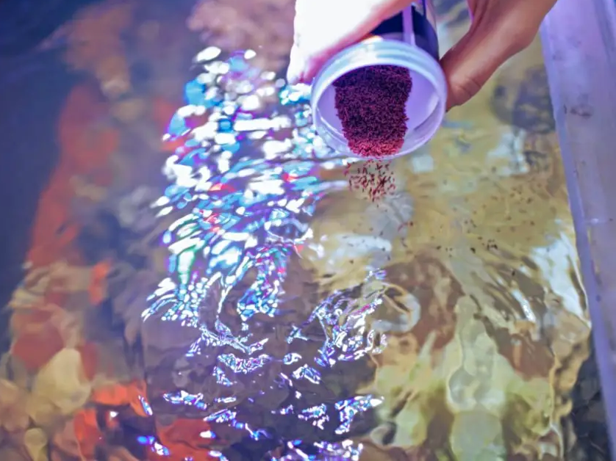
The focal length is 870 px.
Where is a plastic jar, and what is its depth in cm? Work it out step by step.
Location: (397, 51)
Edges: (323, 138), (437, 32)
Size in the image = √((437 - 323)² + (138 - 32)²) = 156 px
Physical size ≈ 6.8 cm
Distance from the camera = focal length · physical size / size in the image = 870 · 6.8 / 156 = 37.9 cm
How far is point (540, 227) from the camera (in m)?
0.470
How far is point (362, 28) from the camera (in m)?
0.368
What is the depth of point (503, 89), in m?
0.503
